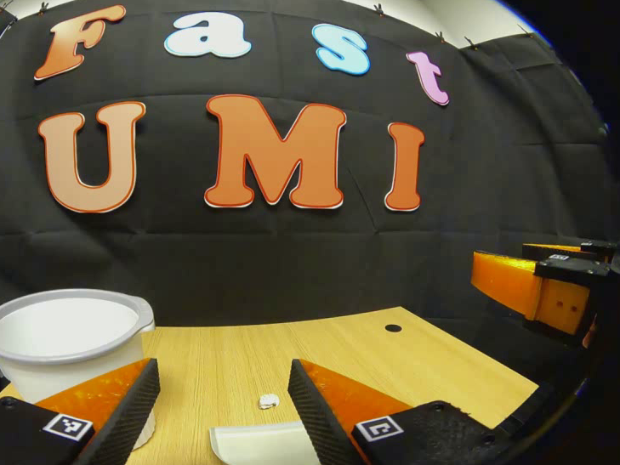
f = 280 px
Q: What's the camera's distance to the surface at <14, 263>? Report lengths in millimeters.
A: Estimated at 383 millimeters.
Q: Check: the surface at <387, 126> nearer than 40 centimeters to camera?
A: no
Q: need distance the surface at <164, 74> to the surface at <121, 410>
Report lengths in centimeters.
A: Looks like 72.7 centimeters.
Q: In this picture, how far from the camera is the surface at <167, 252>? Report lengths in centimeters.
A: Depth: 56.8 centimeters.
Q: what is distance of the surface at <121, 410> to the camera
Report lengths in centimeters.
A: About 6.4 centimeters.
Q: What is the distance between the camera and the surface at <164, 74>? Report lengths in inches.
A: The depth is 19.3 inches.
